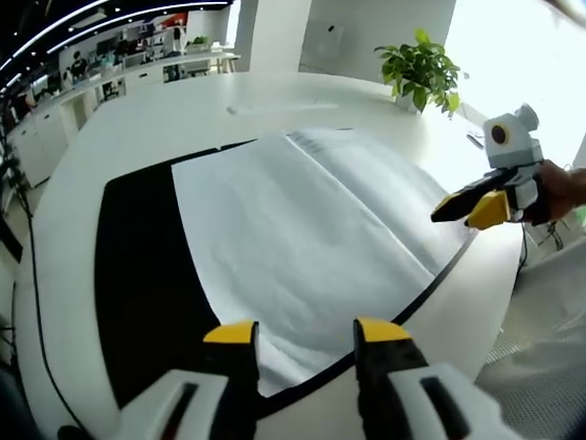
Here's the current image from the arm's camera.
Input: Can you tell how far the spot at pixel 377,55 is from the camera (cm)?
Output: 202.6 cm
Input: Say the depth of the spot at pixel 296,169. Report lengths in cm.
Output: 27.3 cm
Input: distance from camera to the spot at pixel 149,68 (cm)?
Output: 136.7 cm
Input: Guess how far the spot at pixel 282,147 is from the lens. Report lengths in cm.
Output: 30.7 cm
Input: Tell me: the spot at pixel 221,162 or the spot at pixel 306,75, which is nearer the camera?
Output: the spot at pixel 221,162
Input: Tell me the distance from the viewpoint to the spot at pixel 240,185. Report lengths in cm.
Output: 24.6 cm
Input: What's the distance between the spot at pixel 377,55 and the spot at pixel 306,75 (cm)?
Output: 199.6 cm
